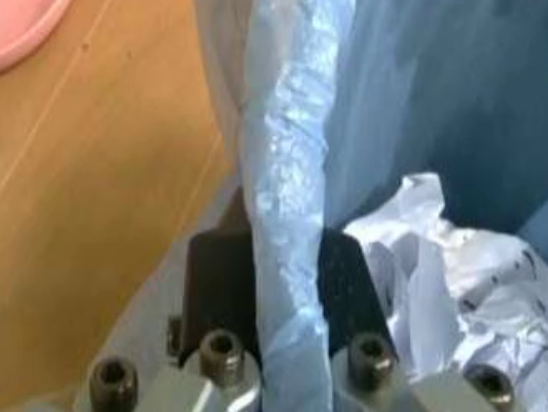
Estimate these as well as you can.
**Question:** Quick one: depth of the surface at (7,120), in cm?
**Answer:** roughly 43.4 centimeters

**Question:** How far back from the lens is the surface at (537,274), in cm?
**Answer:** roughly 23.9 centimeters

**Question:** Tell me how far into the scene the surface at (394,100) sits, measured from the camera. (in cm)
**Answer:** roughly 21.5 centimeters

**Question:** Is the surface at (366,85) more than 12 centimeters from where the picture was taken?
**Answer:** yes

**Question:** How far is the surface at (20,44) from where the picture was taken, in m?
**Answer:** roughly 0.433 meters

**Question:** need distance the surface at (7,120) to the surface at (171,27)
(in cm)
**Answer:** roughly 15.6 centimeters

